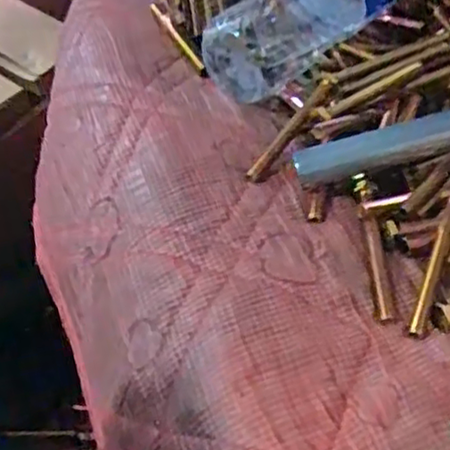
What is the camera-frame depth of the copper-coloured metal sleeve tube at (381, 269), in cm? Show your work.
Opposite edges: (369, 215), (388, 322)
Actual size across the view ≈ 6.2 cm
Size in the image = √((388 - 369)² + (322 - 215)²) = 109 px
Focal length ≈ 650 px
Distance = focal length × actual size / size in the image = 650 × 6.2 / 109 = 37.0 cm
